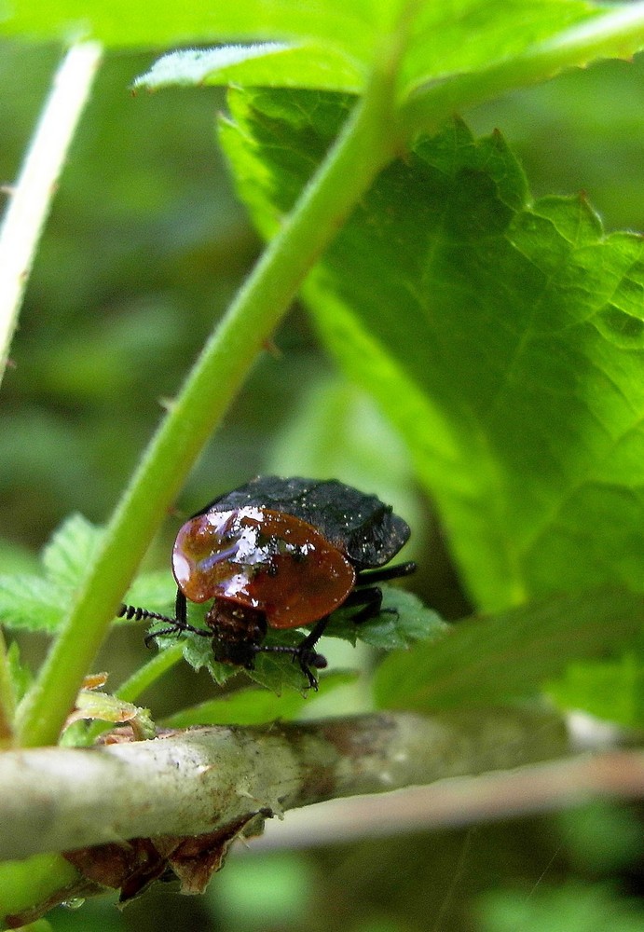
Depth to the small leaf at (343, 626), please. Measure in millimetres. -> The small leaf at (343, 626) sits about 59 mm away.
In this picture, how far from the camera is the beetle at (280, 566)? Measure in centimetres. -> Estimated at 6.2 cm.
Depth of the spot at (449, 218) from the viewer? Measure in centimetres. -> I'd say 5.4 cm.
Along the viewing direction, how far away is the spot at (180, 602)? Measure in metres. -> Roughly 0.060 m from the viewpoint.
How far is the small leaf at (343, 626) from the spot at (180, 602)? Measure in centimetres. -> My estimate is 0.8 cm.
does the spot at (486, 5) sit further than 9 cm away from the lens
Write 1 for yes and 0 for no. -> 0
